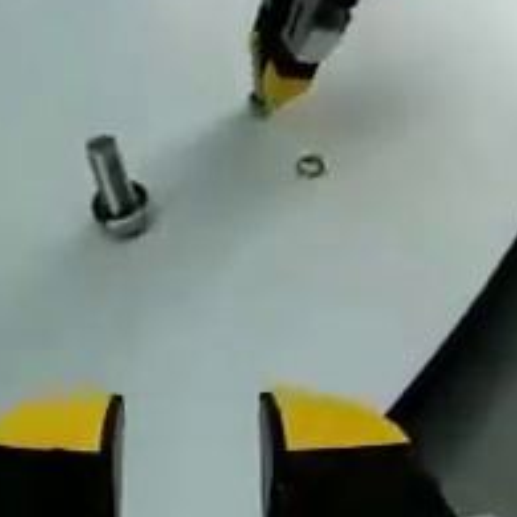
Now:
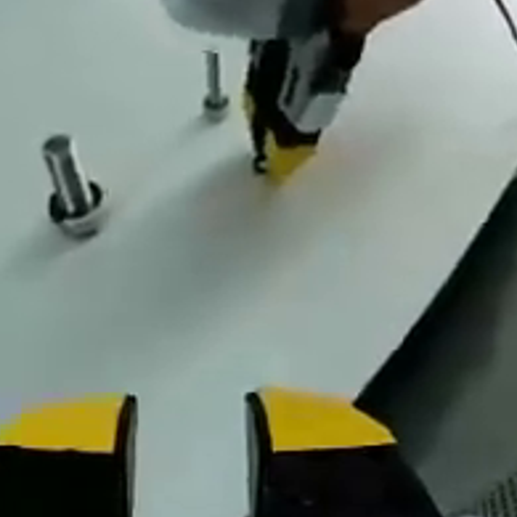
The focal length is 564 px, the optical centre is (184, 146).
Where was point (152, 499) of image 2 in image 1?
[190, 502]
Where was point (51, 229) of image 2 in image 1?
[93, 229]
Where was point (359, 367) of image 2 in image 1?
[400, 369]
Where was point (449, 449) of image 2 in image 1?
[488, 453]
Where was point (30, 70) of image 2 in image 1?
[69, 69]
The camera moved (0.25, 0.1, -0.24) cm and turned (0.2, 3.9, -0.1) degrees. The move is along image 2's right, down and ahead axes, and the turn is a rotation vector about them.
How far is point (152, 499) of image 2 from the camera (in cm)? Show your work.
Same point in image 1: (190, 502)
Lens distortion: too large to triangulate
Estimated depth ≈ 23.3 cm
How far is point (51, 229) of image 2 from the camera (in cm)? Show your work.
Same point in image 1: (93, 229)
Lens distortion: small
Corrected for the turn = (93, 229) rotated by (-0.2, -3.9, 0.1) degrees = (53, 232)
Disparity in y = 232 − 229 = 3 px, too small to triangulate
Estimated depth ≈ 35.9 cm
